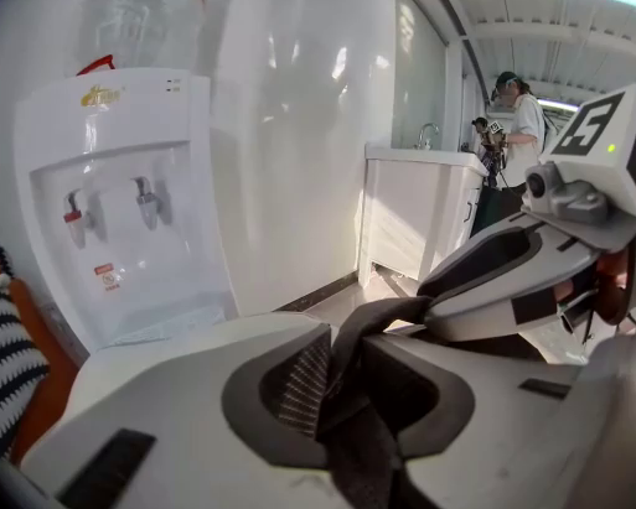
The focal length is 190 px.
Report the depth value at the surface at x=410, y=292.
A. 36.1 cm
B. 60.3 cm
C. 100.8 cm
C.
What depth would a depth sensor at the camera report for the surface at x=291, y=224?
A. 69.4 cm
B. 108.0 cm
A.
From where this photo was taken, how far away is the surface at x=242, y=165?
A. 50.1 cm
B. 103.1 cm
A.
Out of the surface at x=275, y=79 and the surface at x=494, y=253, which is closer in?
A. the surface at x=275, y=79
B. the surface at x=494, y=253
B.
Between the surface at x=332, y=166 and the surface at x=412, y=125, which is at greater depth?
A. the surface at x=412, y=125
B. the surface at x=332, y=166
A.
